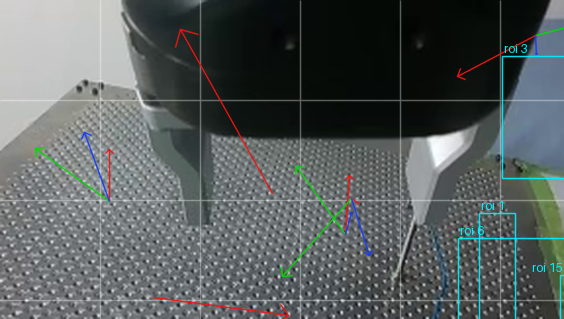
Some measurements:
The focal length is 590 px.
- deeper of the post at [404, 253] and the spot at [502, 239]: the spot at [502, 239]
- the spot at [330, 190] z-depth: 35.8 inches
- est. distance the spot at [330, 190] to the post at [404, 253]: 8.1 inches
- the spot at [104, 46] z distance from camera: 62.7 inches
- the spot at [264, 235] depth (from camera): 31.1 inches
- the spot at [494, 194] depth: 38.0 inches
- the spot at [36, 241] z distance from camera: 28.2 inches
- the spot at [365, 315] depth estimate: 26.8 inches
